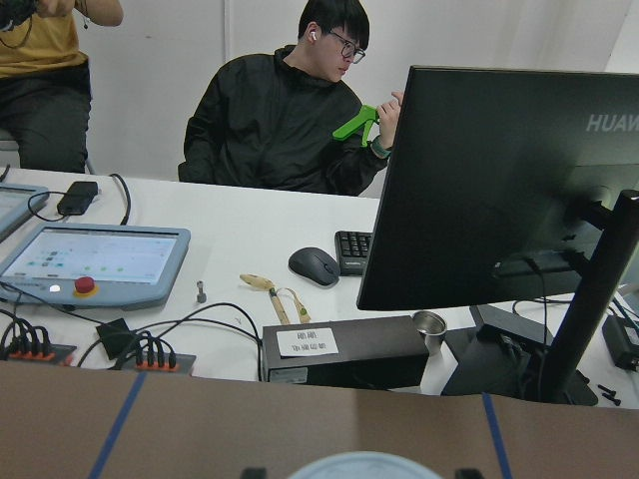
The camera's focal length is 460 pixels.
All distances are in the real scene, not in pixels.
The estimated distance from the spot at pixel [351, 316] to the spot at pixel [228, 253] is 28.7 cm.
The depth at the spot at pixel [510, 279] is 62.4 cm.
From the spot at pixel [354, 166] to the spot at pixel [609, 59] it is 93.3 cm.
